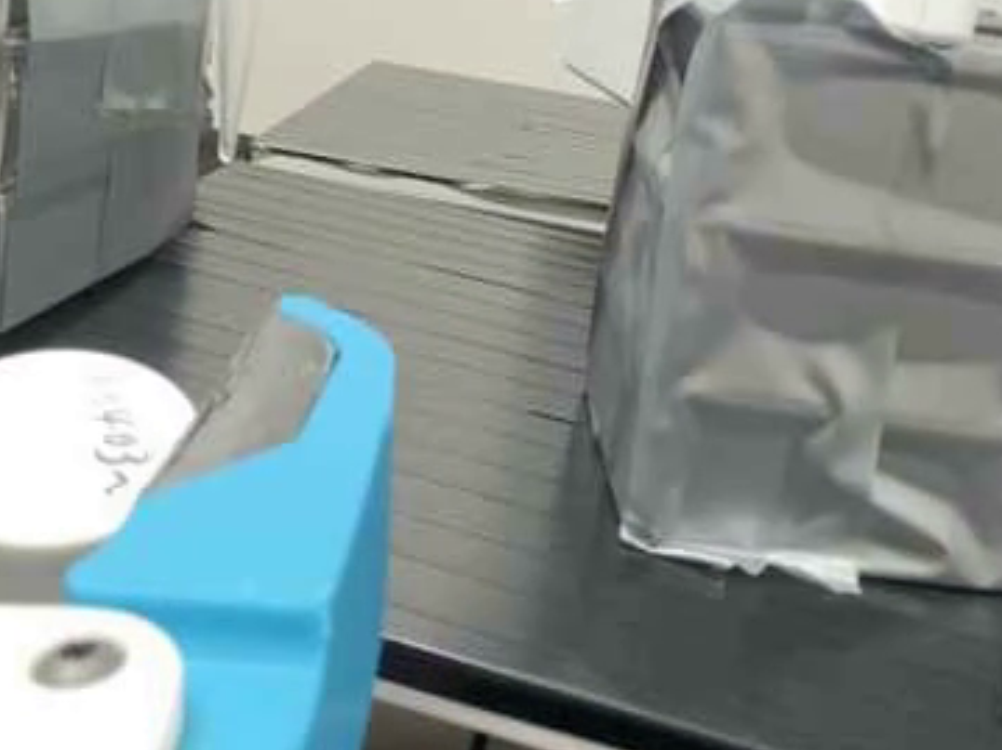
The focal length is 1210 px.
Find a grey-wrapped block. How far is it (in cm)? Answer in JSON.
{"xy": [886, 241], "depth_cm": 23.3}
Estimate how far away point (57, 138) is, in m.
0.30
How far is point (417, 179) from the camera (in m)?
0.50
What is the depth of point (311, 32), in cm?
110.9
